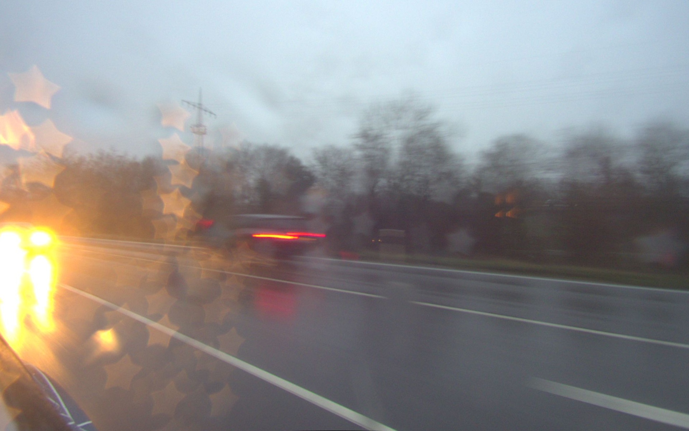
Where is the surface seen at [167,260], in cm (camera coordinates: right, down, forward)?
(-587, 155, 1223)

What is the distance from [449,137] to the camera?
70.9 ft

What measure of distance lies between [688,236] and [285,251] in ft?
47.5

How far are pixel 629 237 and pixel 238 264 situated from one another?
52.4 feet

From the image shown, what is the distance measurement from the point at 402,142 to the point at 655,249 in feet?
51.8

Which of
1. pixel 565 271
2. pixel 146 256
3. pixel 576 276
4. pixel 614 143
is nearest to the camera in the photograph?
pixel 576 276

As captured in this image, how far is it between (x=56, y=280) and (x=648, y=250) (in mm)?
20332

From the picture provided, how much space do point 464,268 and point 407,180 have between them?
15.5 meters

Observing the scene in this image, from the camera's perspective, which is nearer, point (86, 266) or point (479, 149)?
point (86, 266)

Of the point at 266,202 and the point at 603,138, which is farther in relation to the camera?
the point at 266,202

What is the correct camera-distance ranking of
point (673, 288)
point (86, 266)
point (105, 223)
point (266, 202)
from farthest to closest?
point (105, 223) → point (266, 202) → point (86, 266) → point (673, 288)

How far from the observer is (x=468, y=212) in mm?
17014

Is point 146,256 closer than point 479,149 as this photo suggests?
Yes

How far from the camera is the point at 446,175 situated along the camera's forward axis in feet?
67.4

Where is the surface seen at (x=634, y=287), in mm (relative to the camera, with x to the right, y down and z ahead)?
(5827, 1406, 7069)

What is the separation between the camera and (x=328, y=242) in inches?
395

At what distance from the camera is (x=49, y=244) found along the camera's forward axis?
2170 cm

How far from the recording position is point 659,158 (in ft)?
60.6

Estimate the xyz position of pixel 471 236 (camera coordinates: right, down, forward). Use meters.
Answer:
(6.09, 0.99, 16.45)

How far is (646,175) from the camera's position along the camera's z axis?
1543 centimetres

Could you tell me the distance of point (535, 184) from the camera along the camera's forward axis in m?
17.8

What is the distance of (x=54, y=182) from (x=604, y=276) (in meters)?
84.4

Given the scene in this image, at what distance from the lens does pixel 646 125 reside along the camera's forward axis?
70.0 ft
